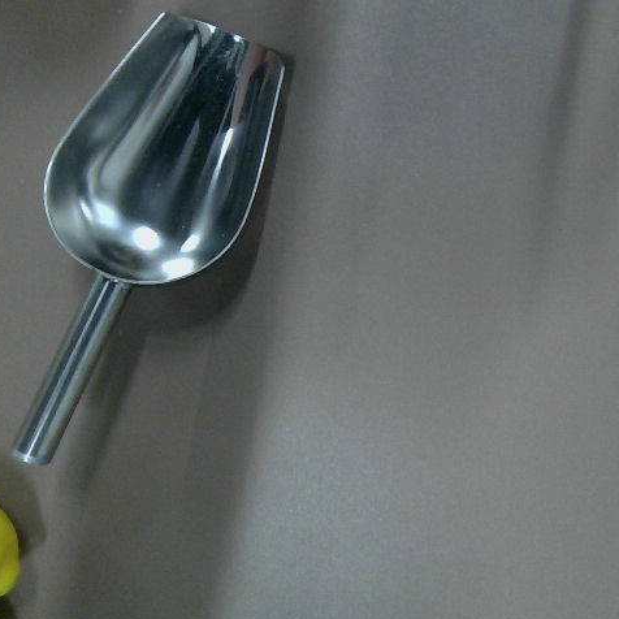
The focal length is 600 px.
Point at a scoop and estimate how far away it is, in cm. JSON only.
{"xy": [160, 142], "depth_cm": 30.2}
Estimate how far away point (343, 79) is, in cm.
33.2
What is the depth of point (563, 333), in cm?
33.9
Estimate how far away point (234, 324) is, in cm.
33.6
